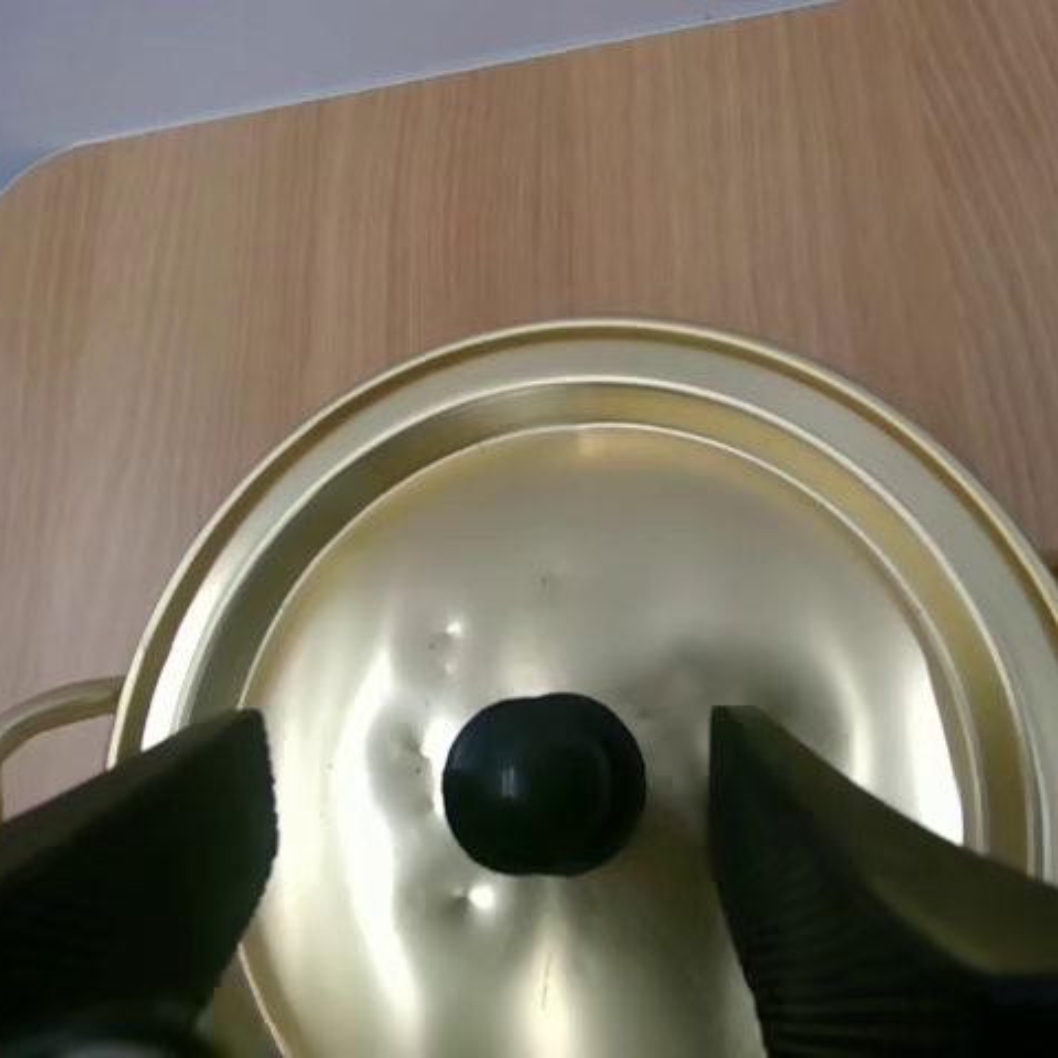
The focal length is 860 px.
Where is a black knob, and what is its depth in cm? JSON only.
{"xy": [545, 772], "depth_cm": 12.3}
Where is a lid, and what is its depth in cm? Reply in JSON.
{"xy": [657, 523], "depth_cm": 15.5}
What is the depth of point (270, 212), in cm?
28.4
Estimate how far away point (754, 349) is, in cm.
15.5
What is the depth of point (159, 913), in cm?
9.3
